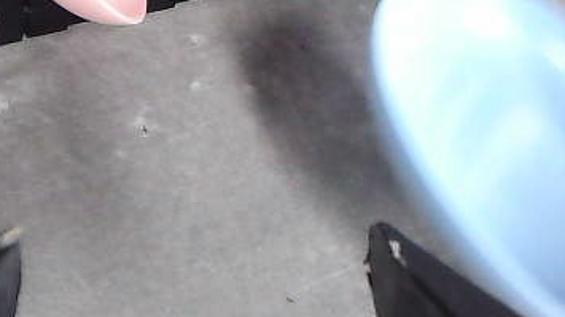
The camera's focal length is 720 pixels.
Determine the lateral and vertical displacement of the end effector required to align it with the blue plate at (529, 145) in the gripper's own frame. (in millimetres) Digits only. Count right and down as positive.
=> (175, 98)
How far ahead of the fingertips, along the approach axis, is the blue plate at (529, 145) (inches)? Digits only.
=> 9.5
